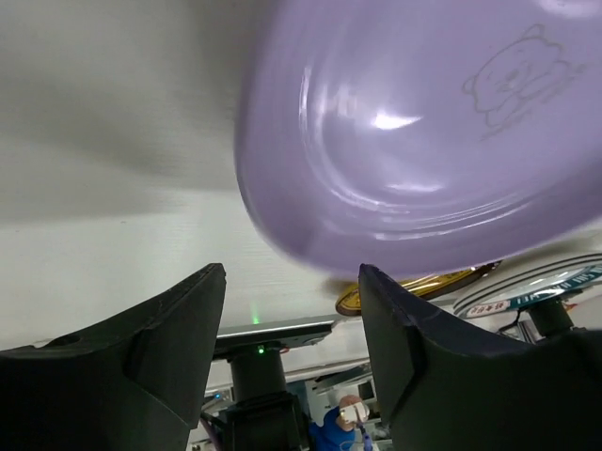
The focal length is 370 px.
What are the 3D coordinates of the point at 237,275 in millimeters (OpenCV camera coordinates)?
(-46, 32, 258)

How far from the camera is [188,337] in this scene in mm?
104

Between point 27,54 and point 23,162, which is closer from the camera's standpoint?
point 27,54

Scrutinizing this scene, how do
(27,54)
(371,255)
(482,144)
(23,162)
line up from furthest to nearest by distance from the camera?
1. (371,255)
2. (482,144)
3. (23,162)
4. (27,54)

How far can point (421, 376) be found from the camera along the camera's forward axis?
6.8 cm

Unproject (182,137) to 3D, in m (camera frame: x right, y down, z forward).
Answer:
(-0.042, -0.033, 0.128)

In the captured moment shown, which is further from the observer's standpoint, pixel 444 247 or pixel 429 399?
pixel 444 247

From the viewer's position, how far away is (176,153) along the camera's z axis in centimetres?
13.5

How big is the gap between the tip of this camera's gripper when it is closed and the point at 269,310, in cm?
21.9

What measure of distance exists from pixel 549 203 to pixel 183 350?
0.196 meters

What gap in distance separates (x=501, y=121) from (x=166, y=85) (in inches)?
5.33

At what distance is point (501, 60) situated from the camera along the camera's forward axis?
126mm

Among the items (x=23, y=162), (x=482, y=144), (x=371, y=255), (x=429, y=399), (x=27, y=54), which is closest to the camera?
(x=429, y=399)

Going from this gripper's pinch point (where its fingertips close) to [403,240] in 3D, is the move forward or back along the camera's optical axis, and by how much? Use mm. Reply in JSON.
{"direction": "forward", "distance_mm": 54}

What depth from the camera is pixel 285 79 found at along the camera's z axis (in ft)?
0.372

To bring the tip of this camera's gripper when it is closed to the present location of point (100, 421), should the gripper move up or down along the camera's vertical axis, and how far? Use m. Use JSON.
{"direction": "down", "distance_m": 0.017}

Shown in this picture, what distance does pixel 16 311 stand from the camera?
0.227 metres

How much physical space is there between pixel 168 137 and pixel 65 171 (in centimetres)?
4.0

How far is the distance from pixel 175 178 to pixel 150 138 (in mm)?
25

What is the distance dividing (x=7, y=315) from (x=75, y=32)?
218 millimetres

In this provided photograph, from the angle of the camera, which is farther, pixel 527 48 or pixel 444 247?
pixel 444 247

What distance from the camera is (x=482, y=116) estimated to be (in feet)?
0.495

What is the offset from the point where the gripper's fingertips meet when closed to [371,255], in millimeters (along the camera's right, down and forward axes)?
(42, -3, 49)

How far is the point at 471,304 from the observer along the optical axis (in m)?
0.426

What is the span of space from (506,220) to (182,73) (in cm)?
18.1

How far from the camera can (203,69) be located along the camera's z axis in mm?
106

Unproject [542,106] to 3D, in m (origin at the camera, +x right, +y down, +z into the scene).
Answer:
(0.101, -0.053, 0.154)
